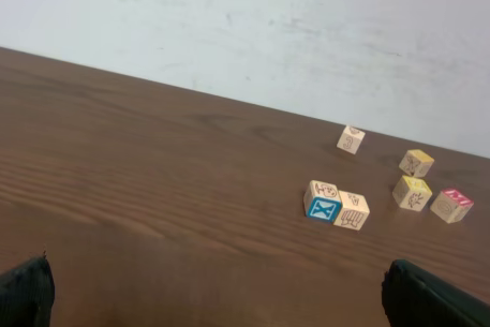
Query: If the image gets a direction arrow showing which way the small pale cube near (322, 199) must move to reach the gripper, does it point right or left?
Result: left
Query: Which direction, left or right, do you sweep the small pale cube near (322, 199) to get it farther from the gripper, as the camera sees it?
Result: right
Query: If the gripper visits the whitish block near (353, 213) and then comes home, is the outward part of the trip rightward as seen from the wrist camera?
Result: yes
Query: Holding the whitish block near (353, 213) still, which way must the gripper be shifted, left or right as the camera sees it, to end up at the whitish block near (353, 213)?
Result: right
